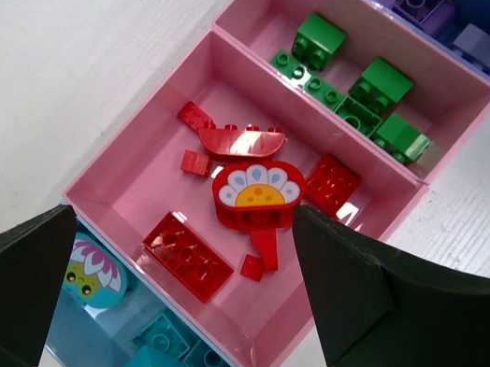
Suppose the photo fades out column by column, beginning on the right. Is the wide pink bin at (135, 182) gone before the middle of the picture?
No.
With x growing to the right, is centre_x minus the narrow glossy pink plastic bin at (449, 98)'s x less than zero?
Yes.
